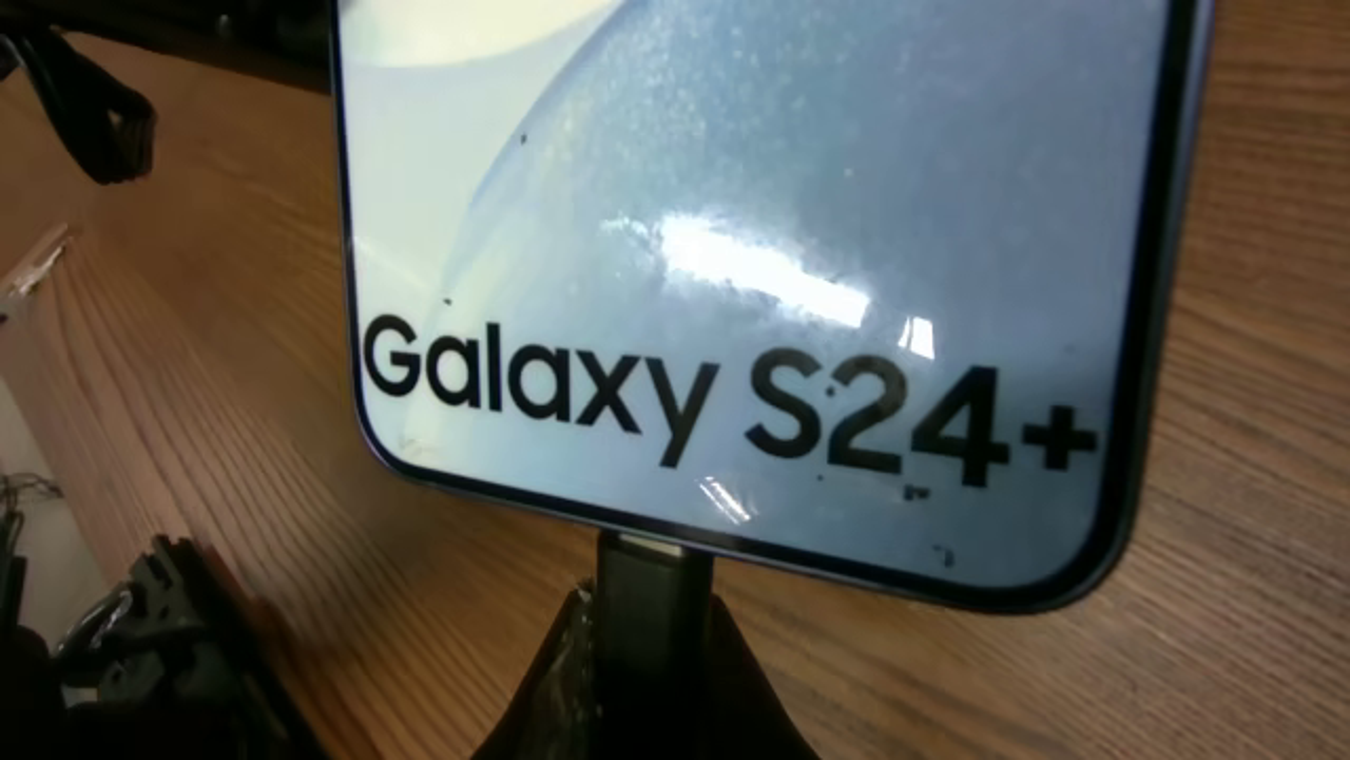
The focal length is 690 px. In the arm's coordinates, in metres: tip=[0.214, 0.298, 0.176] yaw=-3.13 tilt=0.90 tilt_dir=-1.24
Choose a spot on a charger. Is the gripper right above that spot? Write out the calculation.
Charger: at (640, 571)
Going straight down, the gripper lands at: (852, 657)
Error right in the image: about 0.009 m, after correcting for the viewing angle (in raw pixels, the point is left of the landing spot)
Error up in the image: about 0.003 m
Image right, in the arm's axes = (cos(yaw), sin(yaw)) = (cos(-3.13), sin(-3.13)) = (-1.000, -0.012)
Image up, in the arm's axes = (-sin(yaw), cos(yaw)) = (0.012, -1.000)
Move = error right * image right + error up * image up = 0.009 * (-1.000, -0.012) + 0.003 * (0.012, -1.000) = (-0.009, -0.003) m
Goal = tip + move = (0.214, 0.298) + (-0.009, -0.003) = (0.205, 0.295) m
Length of the move = sqrt((-0.009)^2 + (-0.003)^2) = 0.009 m
Lined up (within 0.02 m)? 0.009 < 0.02, so yes
